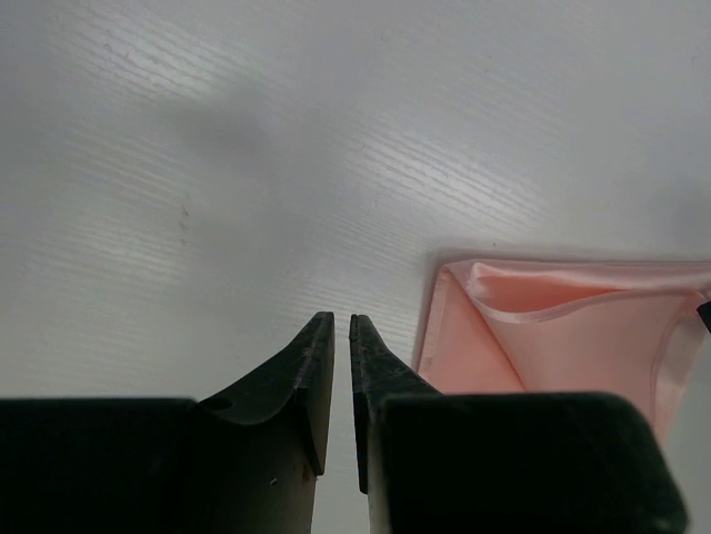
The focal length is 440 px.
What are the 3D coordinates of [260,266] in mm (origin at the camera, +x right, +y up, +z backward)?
(-53, 4, -237)

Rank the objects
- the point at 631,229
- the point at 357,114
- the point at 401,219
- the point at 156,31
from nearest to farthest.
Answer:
1. the point at 156,31
2. the point at 357,114
3. the point at 401,219
4. the point at 631,229

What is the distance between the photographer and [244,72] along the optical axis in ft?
0.671

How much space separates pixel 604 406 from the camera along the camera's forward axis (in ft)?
0.109

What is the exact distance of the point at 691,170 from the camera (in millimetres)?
297

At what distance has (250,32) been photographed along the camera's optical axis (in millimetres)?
200

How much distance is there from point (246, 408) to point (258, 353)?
0.189 meters

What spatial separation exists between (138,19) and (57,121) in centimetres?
5.7

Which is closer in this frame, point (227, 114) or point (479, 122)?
point (227, 114)

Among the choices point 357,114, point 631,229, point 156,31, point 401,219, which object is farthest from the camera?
point 631,229

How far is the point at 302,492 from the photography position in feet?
0.297

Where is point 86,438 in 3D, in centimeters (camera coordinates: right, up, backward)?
(-2.0, -1.2, -3.2)

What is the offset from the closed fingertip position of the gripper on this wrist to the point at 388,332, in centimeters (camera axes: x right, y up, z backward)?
(2.4, -2.1, -12.3)

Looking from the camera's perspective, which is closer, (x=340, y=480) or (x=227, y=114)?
(x=227, y=114)

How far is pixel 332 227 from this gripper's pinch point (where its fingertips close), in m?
0.101

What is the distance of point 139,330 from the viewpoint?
230mm

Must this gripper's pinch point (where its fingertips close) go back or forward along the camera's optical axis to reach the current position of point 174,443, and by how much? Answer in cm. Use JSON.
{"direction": "back", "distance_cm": 11.2}

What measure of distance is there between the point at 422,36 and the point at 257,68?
0.086 meters

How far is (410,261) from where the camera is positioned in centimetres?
26.1

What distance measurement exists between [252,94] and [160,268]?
0.326ft

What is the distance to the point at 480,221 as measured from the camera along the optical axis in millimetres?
265

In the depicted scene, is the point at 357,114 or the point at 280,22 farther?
the point at 357,114

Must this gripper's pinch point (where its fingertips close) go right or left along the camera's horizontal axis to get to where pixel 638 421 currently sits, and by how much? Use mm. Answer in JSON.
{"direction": "right", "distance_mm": 27}

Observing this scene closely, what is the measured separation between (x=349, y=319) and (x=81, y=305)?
142 millimetres

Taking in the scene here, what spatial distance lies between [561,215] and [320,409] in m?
0.228

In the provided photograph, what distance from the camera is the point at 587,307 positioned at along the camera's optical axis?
1.012 feet

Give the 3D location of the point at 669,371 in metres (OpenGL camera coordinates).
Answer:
(0.261, -0.082, -0.361)
